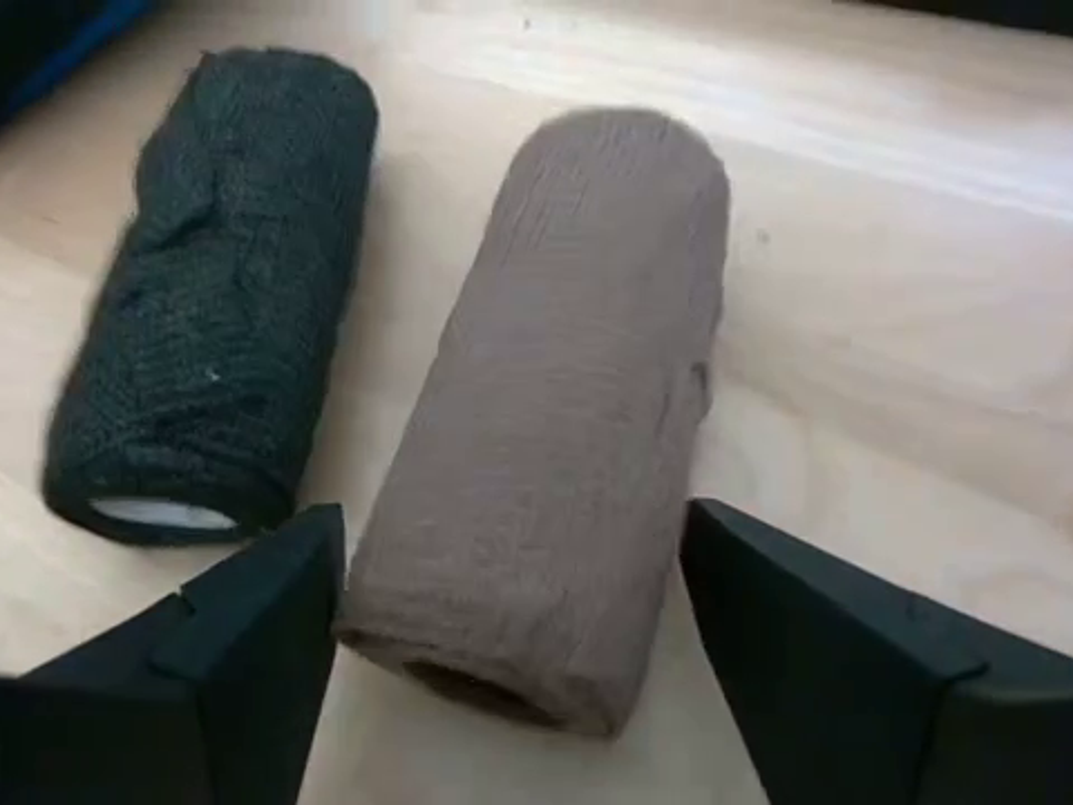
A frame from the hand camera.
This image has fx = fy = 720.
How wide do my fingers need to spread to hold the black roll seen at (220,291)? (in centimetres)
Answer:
4.2
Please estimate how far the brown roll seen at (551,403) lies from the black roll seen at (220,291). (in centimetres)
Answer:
5.9
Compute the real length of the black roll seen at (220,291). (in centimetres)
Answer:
10.1
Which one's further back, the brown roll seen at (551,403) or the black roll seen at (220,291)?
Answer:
black roll
